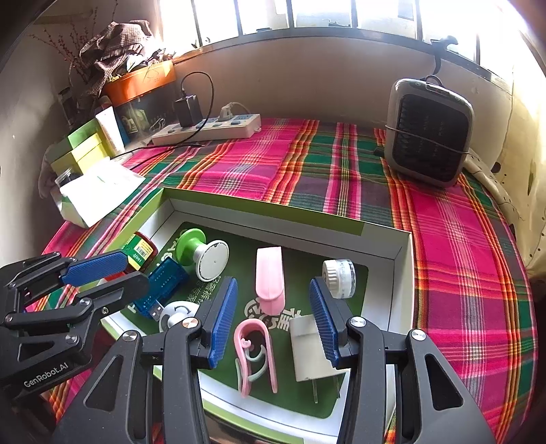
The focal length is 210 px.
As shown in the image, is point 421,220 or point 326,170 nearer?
point 421,220

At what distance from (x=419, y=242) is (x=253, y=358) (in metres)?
0.175

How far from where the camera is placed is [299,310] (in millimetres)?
139

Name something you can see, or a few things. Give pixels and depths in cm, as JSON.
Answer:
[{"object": "pink clip", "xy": [256, 355], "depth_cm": 11.4}, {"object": "pink case", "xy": [270, 278], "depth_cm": 13.2}]

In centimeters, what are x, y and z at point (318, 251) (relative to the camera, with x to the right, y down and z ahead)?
(3.9, 1.9, 17.1)

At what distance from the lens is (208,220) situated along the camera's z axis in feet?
0.689

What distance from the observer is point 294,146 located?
314mm

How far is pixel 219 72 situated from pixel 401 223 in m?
0.556

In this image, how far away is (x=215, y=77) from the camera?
0.452 meters

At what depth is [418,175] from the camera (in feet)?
0.722

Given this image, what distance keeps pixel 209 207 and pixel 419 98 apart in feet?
0.879

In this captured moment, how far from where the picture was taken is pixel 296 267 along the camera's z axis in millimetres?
164

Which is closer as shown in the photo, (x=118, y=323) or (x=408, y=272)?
(x=408, y=272)

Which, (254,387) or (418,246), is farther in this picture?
(418,246)

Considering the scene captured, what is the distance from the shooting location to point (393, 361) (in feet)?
0.202

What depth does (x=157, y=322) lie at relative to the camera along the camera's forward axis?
138 millimetres

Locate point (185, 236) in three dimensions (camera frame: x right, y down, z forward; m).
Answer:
(-0.067, 0.005, 0.155)

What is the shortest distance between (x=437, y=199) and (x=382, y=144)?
15.2cm
